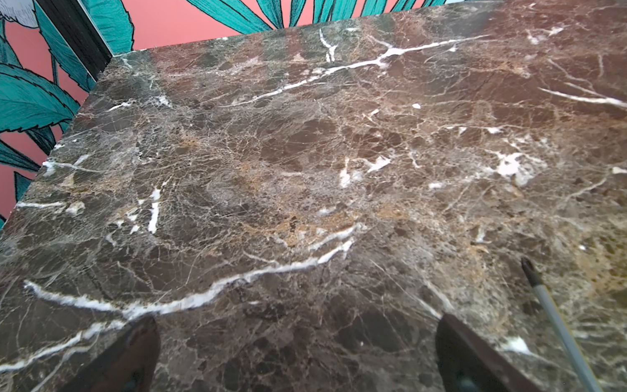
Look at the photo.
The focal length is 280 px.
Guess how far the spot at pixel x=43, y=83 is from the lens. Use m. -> Its depth is about 0.308 m.
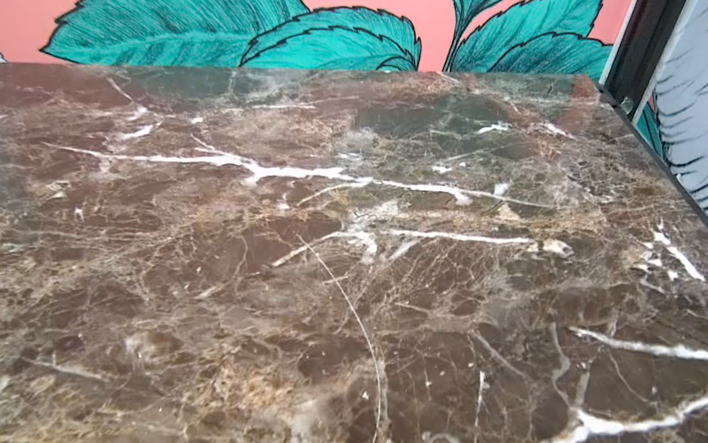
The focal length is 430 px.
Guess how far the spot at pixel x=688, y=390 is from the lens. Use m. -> Its depth is about 0.169 m.
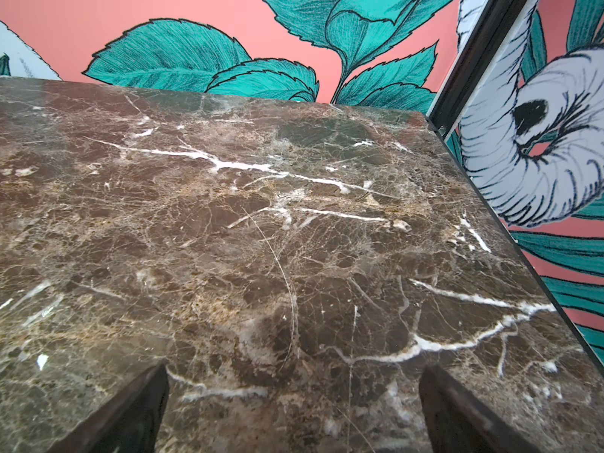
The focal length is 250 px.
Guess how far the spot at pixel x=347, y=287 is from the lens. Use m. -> Its depth is about 0.194 m.
